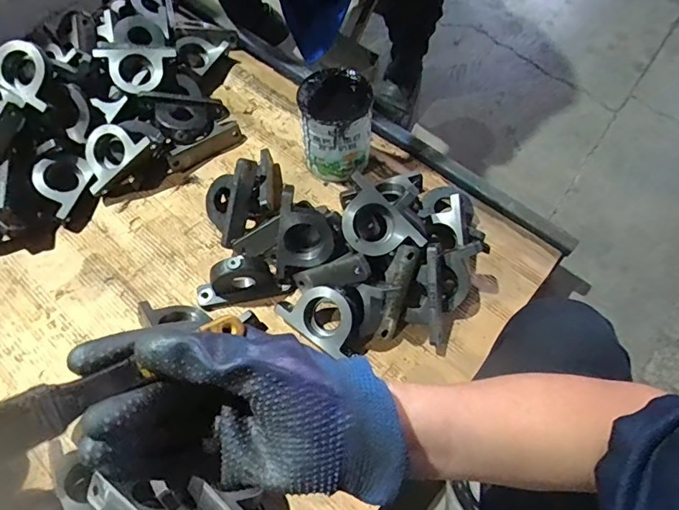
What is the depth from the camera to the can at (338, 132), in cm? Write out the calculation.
Opposite edges: (334, 67), (334, 182)
Physical size parallel to the image plane ≈ 20.5 cm
Size in pixels = 182 − 67 = 115 px
Focal length ≈ 470 px
Depth = focal length × physical size ÷ size in pixels = 470 × 20.5 ÷ 115 = 83.8 cm
